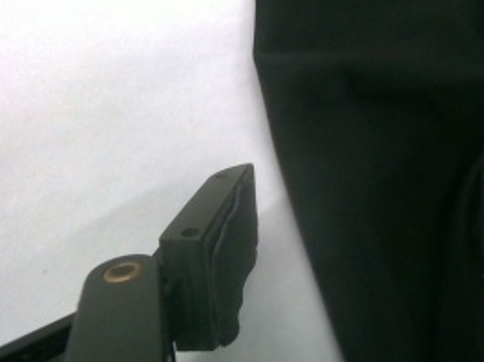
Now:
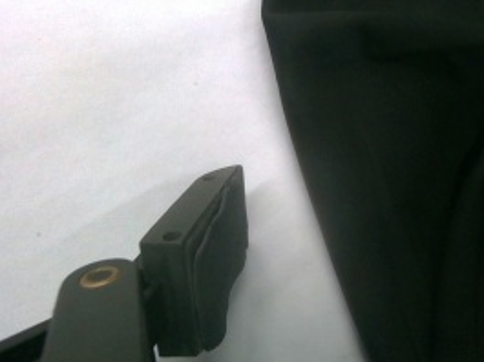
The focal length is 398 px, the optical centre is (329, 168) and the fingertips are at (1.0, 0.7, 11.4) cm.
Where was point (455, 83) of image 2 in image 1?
[437, 117]
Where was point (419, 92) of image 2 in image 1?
[402, 125]
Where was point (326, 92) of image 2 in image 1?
[314, 126]
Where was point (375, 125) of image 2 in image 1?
[361, 157]
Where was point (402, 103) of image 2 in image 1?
[387, 136]
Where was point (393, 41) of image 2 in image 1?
[377, 77]
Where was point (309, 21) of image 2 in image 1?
[297, 61]
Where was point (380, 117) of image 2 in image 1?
[366, 150]
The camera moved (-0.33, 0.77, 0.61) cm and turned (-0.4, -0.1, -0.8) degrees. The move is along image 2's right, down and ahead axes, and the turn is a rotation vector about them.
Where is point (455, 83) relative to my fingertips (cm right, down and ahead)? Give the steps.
Same point in image 1: (437, 117)
Lens distortion: small
With the camera's turn undone = (437, 117) rotated by (0.4, 0.1, 0.8) degrees = (439, 116)
Shift in y = 116 − 83 = 33 px
Pixels from centre = 116 − 168 = -52 px
Depth = (focal length × move down − pixels from centre × move ahead) ÷ shift = (398 × 0.77 − (-52) × 0.61) ÷ 33 = (306.46 − (-31.72)) ÷ 33 = 338.18 ÷ 33 = 10.2 cm
Right of the camera = (x − centre x) × depth ÷ focal length = (455 − 329) × 10.2 ÷ 398 = 3.2 cm
Down from the camera = (y − centre y) × depth ÷ focal length = (83 − 168) × 10.2 ÷ 398 = -2.2 cm
From the fingertips = (right, down, depth) − fingertips = (3.2, -2.2, 10.2) − (1.0, 0.7, 11.4) = (2.2, -2.9, -1.2) cm
Between the fingers? no
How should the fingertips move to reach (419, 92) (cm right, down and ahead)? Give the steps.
Same point in image 1: (402, 125)
Lens distortion: small
With the camera's turn undone = (402, 125) rotated by (0.4, 0.1, 0.8) degrees = (403, 123)
Shift in y = 123 − 92 = 31 px
Pixels from centre = 123 − 168 = -45 px
Depth = (focal length × move down − pixels from centre × move ahead) ÷ shift = (398 × 0.77 − (-45) × 0.61) ÷ 31 = (306.46 − (-27.45)) ÷ 31 = 333.91 ÷ 31 = 10.8 cm
Right of the camera = (x − centre x) × depth ÷ focal length = (419 − 329) × 10.8 ÷ 398 = 2.4 cm
Down from the camera = (y − centre y) × depth ÷ focal length = (92 − 168) × 10.8 ÷ 398 = -2.1 cm
From the fingertips = (right, down, depth) − fingertips = (2.4, -2.1, 10.8) − (1.0, 0.7, 11.4) = (1.4, -2.8, -0.6) cm
Between the fingers? no
